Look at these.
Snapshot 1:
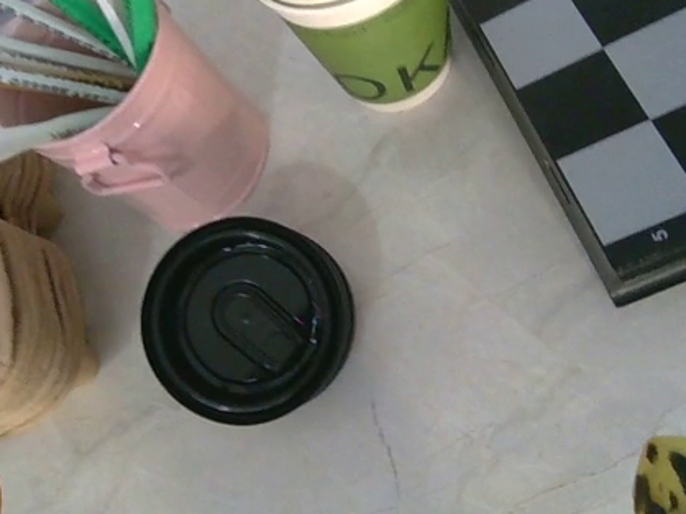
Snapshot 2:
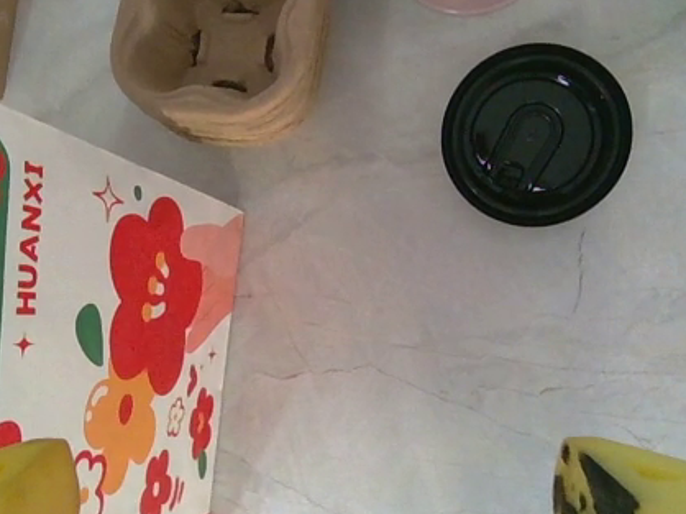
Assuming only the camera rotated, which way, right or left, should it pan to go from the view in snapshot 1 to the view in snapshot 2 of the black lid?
left

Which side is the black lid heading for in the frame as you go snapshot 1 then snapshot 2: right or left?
right

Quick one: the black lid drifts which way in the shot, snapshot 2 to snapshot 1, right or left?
left

